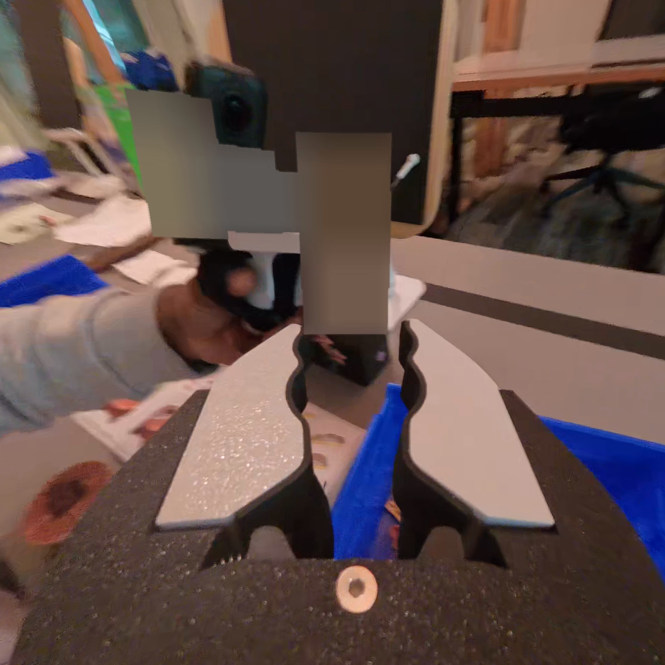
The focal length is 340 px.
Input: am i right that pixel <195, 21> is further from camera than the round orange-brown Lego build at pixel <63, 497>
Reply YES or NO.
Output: YES
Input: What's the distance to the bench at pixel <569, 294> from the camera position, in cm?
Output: 49.1cm
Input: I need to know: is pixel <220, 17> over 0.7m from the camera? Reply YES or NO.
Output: NO
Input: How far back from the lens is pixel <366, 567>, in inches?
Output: 1.9in
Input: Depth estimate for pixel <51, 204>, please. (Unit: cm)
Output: 126.7cm
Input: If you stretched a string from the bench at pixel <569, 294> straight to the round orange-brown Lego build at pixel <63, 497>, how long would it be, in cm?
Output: 67.0cm
